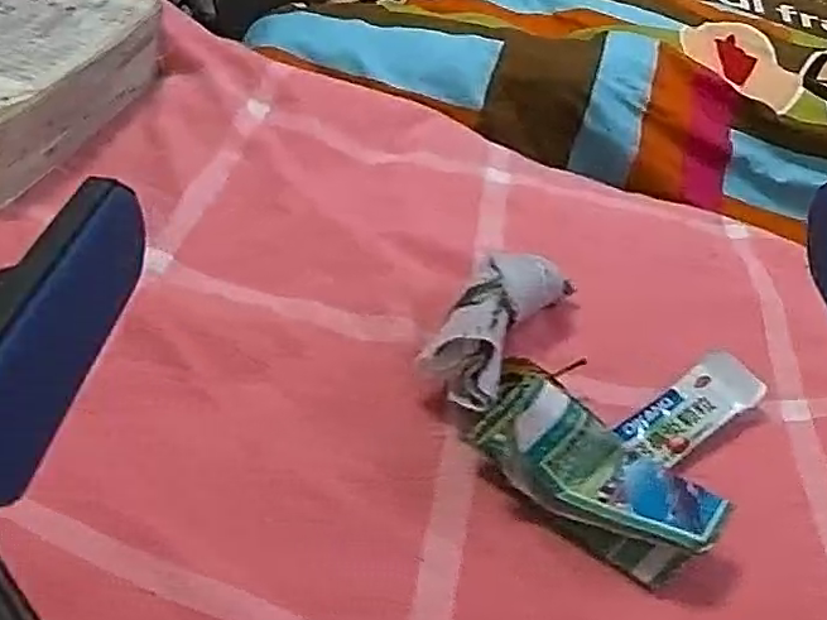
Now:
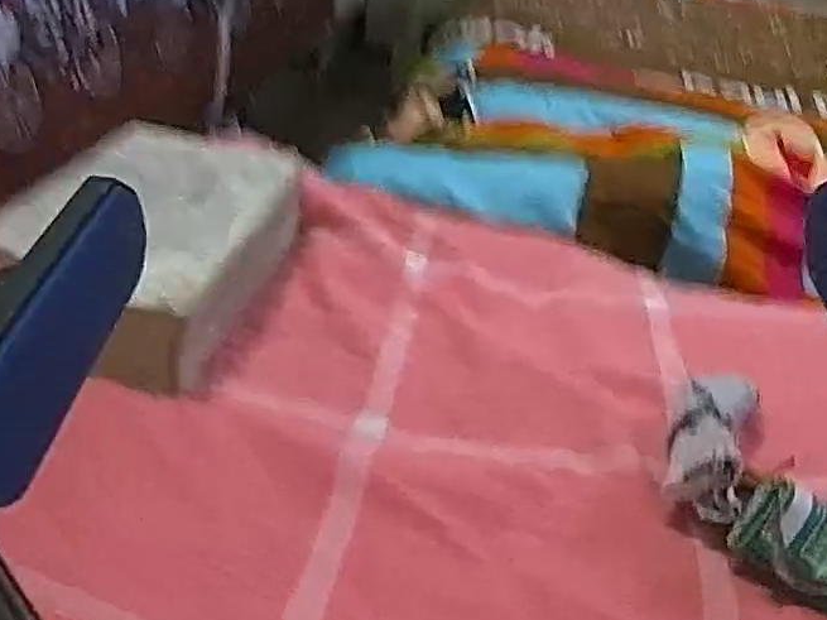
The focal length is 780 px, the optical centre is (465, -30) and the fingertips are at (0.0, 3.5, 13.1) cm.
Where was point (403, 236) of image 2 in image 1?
[250, 84]
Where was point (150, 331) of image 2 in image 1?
out of view
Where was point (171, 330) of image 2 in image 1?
out of view
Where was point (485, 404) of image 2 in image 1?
[274, 254]
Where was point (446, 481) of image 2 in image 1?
[205, 323]
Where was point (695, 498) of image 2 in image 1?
[449, 379]
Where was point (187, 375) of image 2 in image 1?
[0, 194]
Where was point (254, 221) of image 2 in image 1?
[93, 53]
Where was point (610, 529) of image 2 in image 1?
[356, 399]
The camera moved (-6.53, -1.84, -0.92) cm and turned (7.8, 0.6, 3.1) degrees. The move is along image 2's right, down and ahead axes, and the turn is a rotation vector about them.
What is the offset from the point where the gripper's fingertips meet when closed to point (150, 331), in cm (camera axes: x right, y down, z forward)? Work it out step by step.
Same point in image 1: out of view, so can't triangulate
Estimated depth ≈ 21.3 cm
Right of the camera ≈ -10.0 cm
Down from the camera ≈ 11.4 cm
From the fingertips = (right, down, depth) - fingertips = (-10.0, 11.4, 21.3) - (0.0, 3.5, 13.1) = (-10.0, 7.9, 8.2) cm
Between the fingers? no
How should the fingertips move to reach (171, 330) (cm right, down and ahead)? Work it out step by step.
Same point in image 1: out of view, so can't triangulate
Estimated depth ≈ 21.3 cm
Right of the camera ≈ -9.2 cm
Down from the camera ≈ 11.3 cm
From the fingertips = (right, down, depth) - fingertips = (-9.2, 11.3, 21.3) - (0.0, 3.5, 13.1) = (-9.2, 7.8, 8.2) cm
Between the fingers? no
